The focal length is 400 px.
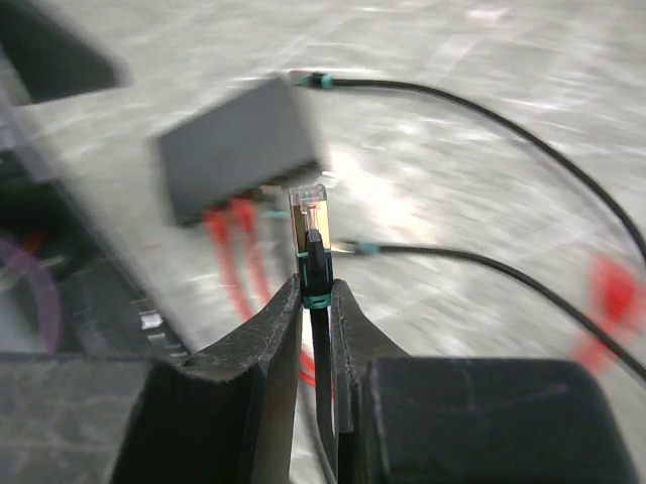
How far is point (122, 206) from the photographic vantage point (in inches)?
16.97

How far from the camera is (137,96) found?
459 millimetres

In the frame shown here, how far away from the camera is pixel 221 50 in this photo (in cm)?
44.1

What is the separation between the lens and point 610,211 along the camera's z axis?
1.013 ft

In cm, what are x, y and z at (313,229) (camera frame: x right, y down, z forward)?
(-0.6, -0.3, 13.1)

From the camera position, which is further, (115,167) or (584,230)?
(115,167)

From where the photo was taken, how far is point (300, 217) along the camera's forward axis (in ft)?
0.427

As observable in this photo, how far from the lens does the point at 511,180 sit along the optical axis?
33.3 cm

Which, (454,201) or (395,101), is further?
(395,101)

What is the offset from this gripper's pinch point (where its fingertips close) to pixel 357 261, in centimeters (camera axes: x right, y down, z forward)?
(2.9, 0.1, 20.2)

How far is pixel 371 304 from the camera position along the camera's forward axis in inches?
13.41

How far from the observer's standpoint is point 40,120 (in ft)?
1.615

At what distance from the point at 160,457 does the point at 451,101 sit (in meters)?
0.377

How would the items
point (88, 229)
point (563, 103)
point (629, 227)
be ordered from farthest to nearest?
point (88, 229) → point (563, 103) → point (629, 227)

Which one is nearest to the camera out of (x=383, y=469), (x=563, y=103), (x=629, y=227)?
(x=383, y=469)

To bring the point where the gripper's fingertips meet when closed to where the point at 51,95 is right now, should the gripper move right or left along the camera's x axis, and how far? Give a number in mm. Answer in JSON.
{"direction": "left", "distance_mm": 145}

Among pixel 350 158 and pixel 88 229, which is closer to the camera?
pixel 350 158

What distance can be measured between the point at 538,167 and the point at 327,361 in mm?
273

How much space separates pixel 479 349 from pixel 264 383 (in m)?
0.282

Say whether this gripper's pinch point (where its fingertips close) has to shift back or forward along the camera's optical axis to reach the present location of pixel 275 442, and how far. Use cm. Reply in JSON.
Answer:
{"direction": "back", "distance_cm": 6.8}

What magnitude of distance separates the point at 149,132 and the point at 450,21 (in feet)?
1.104

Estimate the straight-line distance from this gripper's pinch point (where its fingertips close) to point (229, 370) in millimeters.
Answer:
83

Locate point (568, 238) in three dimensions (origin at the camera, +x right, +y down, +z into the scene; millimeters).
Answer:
(189, -1, 312)

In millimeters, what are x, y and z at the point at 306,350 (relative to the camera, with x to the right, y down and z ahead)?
(-21, 96, 344)

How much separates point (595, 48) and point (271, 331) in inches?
15.39

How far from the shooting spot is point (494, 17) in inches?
14.46

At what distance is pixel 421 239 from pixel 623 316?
15.8 centimetres
